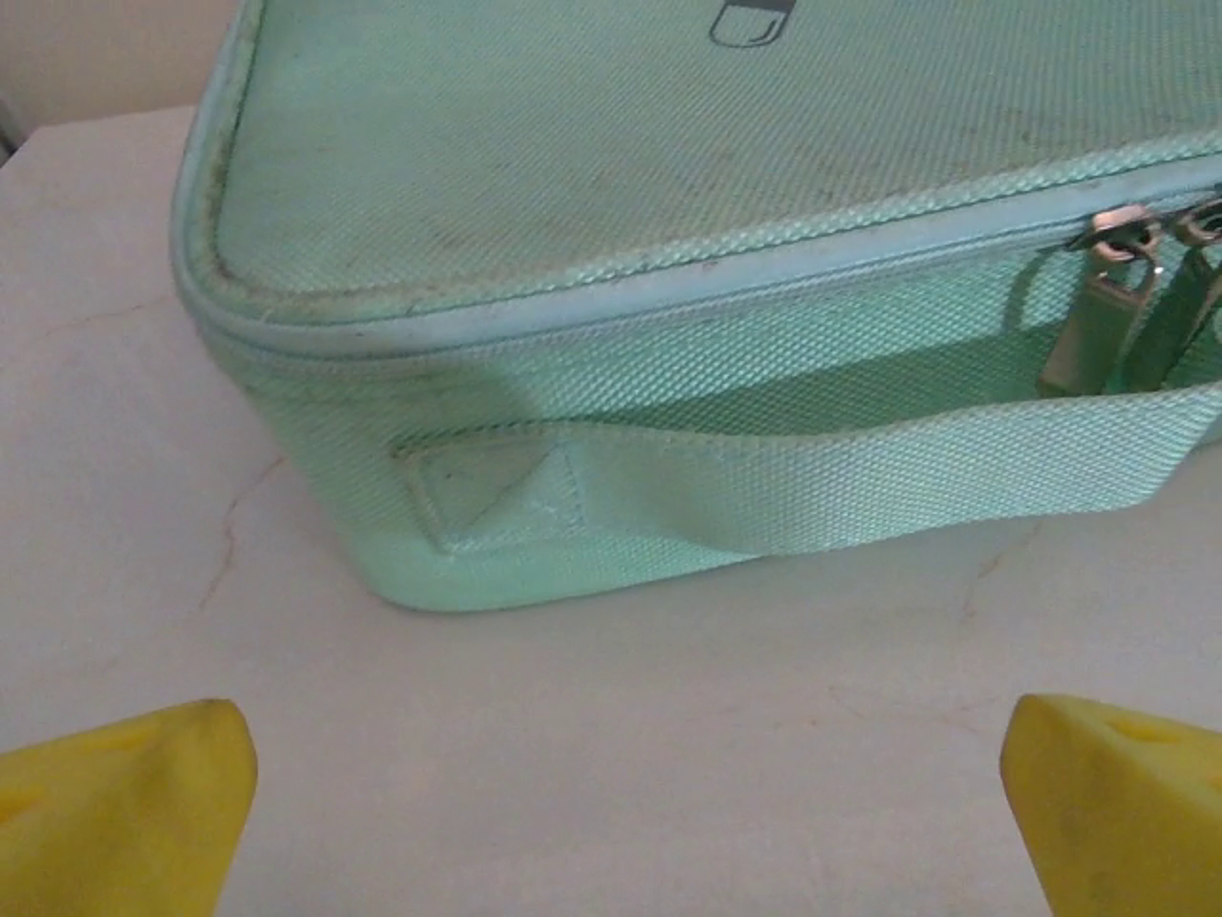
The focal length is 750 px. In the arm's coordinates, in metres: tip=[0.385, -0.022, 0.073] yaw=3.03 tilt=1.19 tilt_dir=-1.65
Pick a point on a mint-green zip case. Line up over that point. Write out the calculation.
Mint-green zip case: at (669, 287)
Where the gripper would land: (654, 864)
Offset right in the image ≈ 0.010 m
Offset up in the image ≈ 0.054 m
Image right, in the arm's axes = (cos(yaw), sin(yaw)) = (cos(3.03), sin(3.03)) = (-0.994, 0.111)
Image up, in the arm's axes = (-sin(yaw), cos(yaw)) = (-0.111, -0.994)
Move = offset right * image right + offset up * image up = 0.010 * (-0.994, 0.111) + 0.054 * (-0.111, -0.994) = (-0.016, -0.053) m
Goal = tip + move = (0.385, -0.022) + (-0.016, -0.053) = (0.369, -0.075) m
Length of the move = sqrt((-0.016)^2 + (-0.053)^2) = 0.055 m
Lined up already (within 0.02 m)? 0.055 >= 0.02, so no
